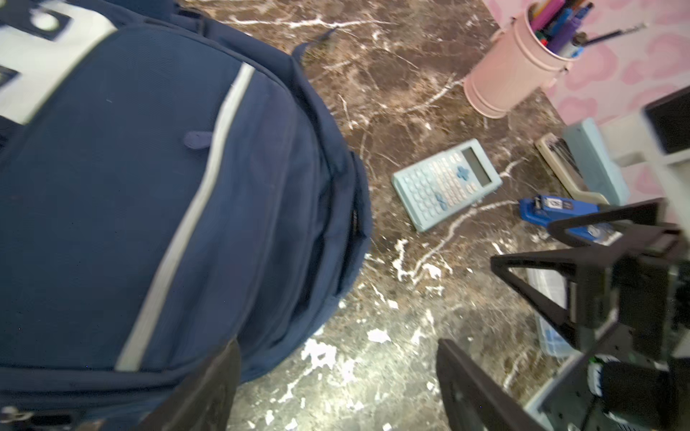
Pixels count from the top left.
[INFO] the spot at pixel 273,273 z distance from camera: 18 cm
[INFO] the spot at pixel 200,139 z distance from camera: 18 cm
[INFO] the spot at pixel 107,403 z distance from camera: 13 cm
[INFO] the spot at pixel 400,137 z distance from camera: 36 cm
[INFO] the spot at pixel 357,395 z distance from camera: 26 cm
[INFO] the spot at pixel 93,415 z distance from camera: 13 cm
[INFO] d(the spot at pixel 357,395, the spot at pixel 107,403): 21 cm
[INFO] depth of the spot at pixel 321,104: 24 cm
